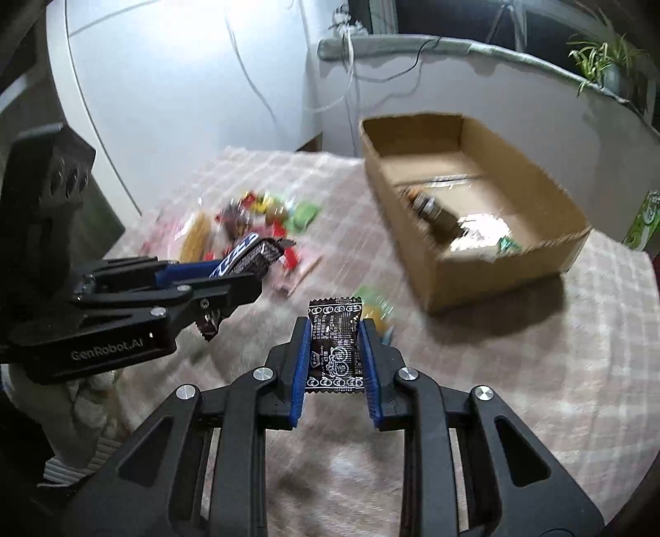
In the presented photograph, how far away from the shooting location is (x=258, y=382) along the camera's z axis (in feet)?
0.238

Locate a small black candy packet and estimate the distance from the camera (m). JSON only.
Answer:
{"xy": [335, 347], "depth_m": 0.115}

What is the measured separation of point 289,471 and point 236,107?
0.617m

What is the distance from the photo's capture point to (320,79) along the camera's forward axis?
2.072ft

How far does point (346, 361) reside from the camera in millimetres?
110

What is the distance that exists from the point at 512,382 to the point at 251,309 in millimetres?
208

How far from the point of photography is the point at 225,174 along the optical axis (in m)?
0.378

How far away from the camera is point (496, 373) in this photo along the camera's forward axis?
13.5cm

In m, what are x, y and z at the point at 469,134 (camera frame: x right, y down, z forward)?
(0.197, -0.180, 0.292)

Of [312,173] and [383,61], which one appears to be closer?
[312,173]

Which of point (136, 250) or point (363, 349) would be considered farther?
point (136, 250)

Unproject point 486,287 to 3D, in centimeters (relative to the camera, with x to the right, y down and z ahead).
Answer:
(10.7, 1.8, 15.3)

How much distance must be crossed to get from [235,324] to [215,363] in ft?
0.122

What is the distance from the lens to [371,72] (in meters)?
0.553

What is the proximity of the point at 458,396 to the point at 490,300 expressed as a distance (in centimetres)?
13.6

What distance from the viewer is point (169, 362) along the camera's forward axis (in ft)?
0.557

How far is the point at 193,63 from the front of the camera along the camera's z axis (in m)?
0.324

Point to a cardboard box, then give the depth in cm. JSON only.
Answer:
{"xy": [495, 264], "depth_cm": 13.0}

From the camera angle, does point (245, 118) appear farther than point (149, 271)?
Yes
